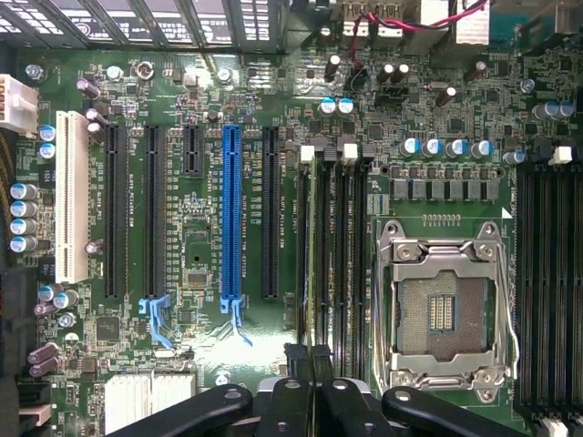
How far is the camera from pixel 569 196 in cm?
20.2

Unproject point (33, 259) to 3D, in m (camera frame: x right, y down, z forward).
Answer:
(-0.137, 0.020, 0.189)

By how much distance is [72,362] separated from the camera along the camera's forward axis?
191 millimetres

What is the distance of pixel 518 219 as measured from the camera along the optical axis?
0.203 metres

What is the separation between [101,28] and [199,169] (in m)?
0.084

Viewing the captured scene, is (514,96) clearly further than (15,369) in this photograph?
Yes

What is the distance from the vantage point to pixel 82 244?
0.185 m

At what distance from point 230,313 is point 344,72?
147mm

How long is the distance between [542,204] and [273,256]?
155 mm

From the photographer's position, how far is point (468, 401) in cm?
20.2

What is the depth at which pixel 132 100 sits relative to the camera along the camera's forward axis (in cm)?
19.2

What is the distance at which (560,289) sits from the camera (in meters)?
0.202

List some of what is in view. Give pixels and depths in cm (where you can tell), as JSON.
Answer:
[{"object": "ram", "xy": [311, 255]}, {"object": "CPU socket", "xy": [444, 309], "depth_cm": 19.9}]

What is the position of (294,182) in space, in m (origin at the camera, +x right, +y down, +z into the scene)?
(0.002, -0.022, 0.197)

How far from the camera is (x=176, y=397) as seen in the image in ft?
0.613

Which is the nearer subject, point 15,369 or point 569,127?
point 15,369

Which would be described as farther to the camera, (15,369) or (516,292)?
(516,292)

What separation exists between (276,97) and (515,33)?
13.8 centimetres
